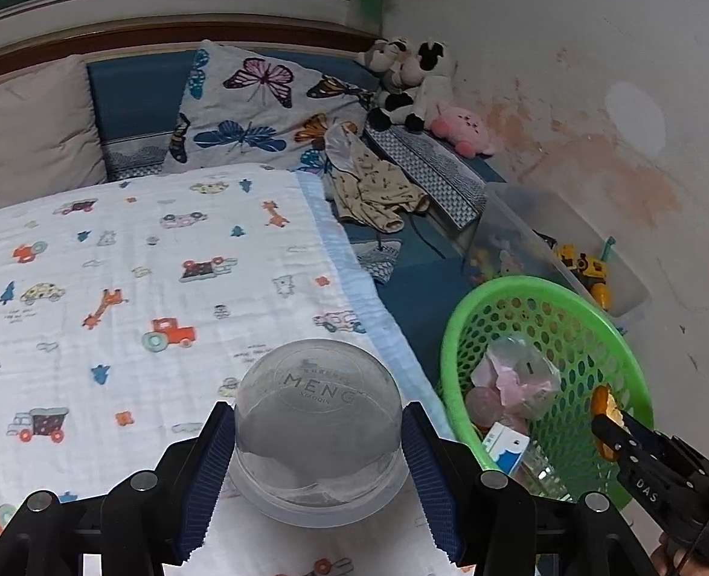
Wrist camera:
Prompt: what's the real distance the surface at [319, 573] to the surface at [263, 463]
Give it in millimetres.
Response: 131 mm

Prompt: Which is nearest the camera out of the surface at [119, 499] and the surface at [479, 421]?
Response: the surface at [119, 499]

Prompt: The surface at [119, 499] and the surface at [479, 421]: distance? Give it in millimetres.
Response: 414 mm

Prompt: Judging by depth only, is the surface at [359, 58] nearer to the viewer than the surface at [263, 463]? Answer yes or no.
Response: no

Prompt: What distance separates the surface at [319, 573] from the camera? Give it in millimetres.
Response: 181 mm

Prompt: Along the viewing direction, how far away is the surface at [305, 25]? Give it in millimetres.
Response: 1263 mm

Prompt: So how far is the surface at [359, 58] from the surface at [305, 25]? Give it in millimetres.
Response: 355 mm

